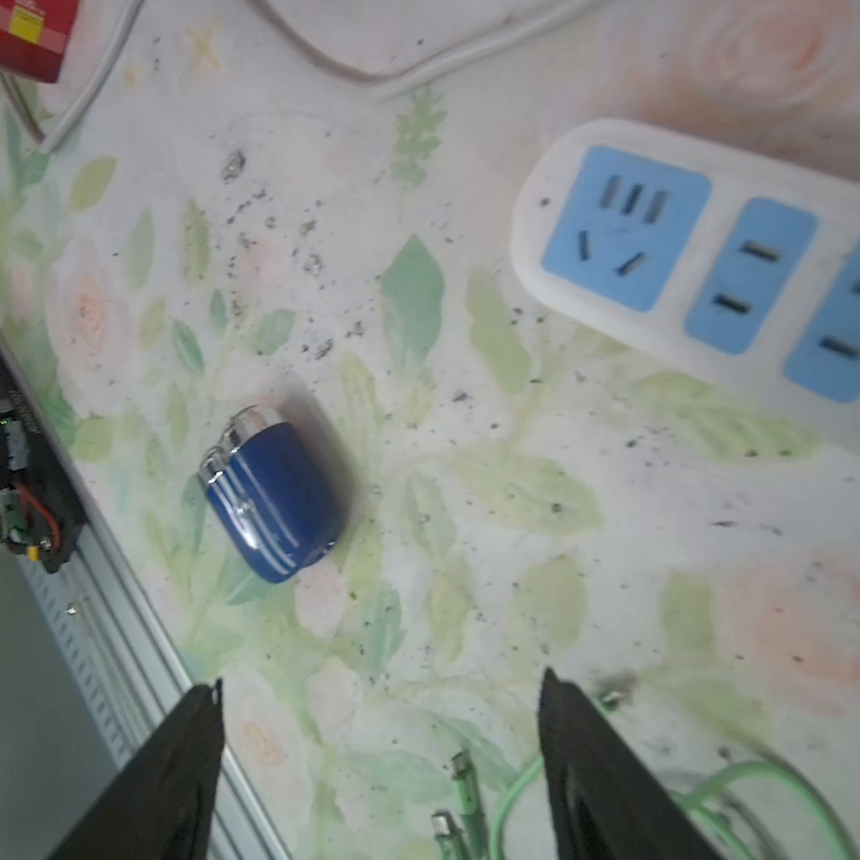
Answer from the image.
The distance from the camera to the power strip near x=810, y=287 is 13 centimeters.
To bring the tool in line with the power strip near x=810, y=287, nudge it right.
